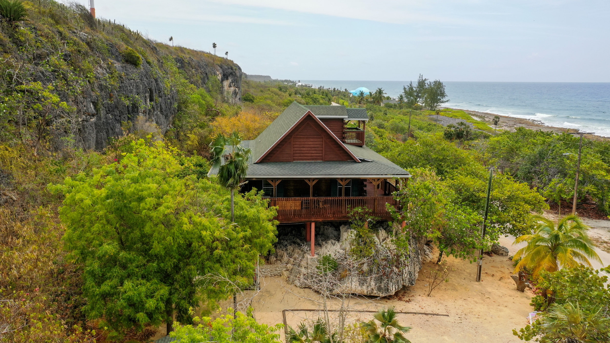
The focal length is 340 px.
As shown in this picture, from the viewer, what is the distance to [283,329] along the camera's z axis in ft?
48.8

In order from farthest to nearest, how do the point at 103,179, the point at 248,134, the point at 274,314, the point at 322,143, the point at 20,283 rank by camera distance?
the point at 248,134 > the point at 322,143 > the point at 274,314 > the point at 103,179 > the point at 20,283

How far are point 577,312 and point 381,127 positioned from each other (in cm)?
5474

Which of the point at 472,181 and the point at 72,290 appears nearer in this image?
the point at 72,290

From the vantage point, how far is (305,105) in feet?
78.9

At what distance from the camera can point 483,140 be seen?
47.9 m

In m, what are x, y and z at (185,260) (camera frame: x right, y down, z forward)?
(-4.53, 3.39, 12.74)

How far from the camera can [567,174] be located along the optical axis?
33156 mm

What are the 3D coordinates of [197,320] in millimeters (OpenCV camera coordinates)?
(-2949, 4076, 9180)

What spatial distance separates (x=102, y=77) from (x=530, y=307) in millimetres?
29562

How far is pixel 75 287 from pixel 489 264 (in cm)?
2312

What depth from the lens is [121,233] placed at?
1244 centimetres

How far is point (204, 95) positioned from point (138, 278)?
37051 millimetres

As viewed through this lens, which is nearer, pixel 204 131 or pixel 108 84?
pixel 108 84

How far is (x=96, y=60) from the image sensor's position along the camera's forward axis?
915 inches

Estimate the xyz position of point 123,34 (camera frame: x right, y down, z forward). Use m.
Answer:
(-17.10, -12.93, 31.72)

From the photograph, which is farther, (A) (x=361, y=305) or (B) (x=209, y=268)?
(A) (x=361, y=305)

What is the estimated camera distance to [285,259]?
65.0ft

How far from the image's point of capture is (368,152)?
24.3 m

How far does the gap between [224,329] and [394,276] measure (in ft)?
38.2

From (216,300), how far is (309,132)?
1104cm

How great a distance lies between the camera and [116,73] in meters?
24.6

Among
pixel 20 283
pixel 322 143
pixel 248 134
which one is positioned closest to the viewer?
pixel 20 283
